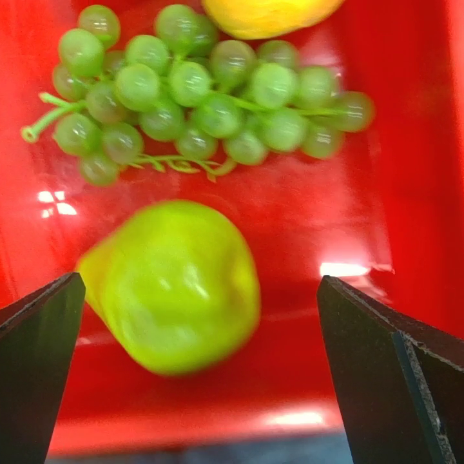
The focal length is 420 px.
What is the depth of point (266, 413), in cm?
15.4
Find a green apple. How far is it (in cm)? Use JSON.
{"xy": [177, 285], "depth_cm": 15.8}
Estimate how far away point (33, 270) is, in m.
0.234
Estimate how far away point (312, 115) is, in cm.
18.1
